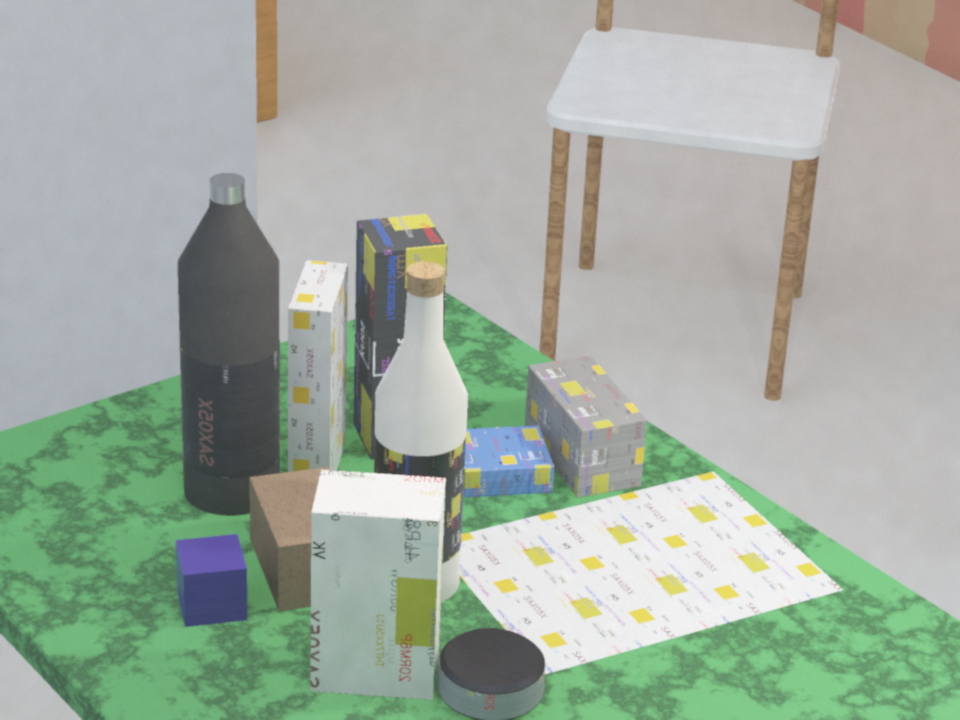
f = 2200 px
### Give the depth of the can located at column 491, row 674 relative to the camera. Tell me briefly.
Roughly 1.73 m from the viewpoint.

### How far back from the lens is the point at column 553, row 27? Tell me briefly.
About 5.10 m.

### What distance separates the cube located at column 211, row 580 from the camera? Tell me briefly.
Around 1.81 m.

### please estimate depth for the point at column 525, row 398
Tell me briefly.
Somewhere near 2.18 m.

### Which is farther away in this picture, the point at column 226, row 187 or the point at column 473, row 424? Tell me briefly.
That would be the point at column 473, row 424.

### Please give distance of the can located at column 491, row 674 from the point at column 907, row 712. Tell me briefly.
Just about 0.34 m.

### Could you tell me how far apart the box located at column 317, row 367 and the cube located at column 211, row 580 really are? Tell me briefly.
approx 0.24 m

